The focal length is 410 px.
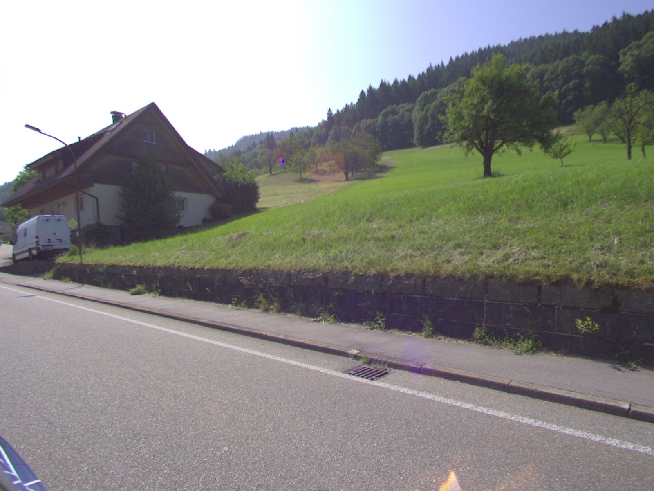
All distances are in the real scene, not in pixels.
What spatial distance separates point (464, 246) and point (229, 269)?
19.6 ft

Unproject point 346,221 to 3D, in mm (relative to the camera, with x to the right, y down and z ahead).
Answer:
(469, -583, 10097)

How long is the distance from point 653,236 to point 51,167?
38.0m

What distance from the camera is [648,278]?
4726 millimetres

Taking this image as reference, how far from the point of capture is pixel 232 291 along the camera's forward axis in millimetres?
10027

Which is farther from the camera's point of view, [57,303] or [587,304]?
[57,303]

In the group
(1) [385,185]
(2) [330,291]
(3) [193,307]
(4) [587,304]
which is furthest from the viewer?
(1) [385,185]

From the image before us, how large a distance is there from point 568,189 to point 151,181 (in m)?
29.3

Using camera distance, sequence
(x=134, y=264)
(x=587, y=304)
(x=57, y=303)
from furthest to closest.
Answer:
(x=134, y=264), (x=57, y=303), (x=587, y=304)

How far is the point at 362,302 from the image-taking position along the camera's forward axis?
24.0 feet

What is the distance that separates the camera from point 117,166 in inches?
1231

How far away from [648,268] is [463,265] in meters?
2.23

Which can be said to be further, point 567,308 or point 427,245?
point 427,245

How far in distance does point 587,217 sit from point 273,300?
596cm

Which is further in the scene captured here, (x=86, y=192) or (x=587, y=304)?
(x=86, y=192)

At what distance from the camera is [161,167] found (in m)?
34.5

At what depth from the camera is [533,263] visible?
18.7ft

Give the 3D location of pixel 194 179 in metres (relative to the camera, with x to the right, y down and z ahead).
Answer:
(-12.02, -5.80, 36.90)

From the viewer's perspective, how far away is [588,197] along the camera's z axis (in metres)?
6.73

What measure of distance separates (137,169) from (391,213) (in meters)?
27.3

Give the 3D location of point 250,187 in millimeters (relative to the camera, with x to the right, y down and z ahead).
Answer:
(-7938, -5812, 42094)

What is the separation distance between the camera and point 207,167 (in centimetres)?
3826

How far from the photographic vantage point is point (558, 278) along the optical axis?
17.5 feet
